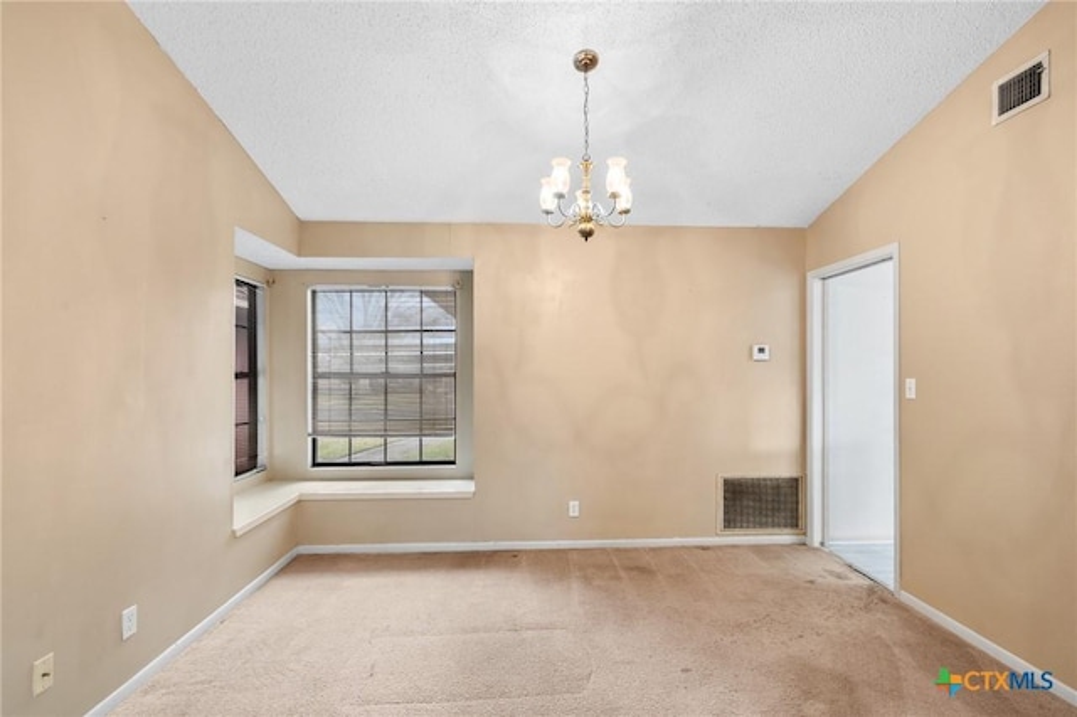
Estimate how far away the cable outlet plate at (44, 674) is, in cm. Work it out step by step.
Edges: (52, 652), (34, 696)
Actual span: about 16.5 cm
Apparent span = sqrt((52 - 34)^2 + (696 - 652)^2) = 48 px
Focal length: about 500 px
Depth = focal length * actual span / apparent span = 500 * 16.5 / 48 = 171.9 cm
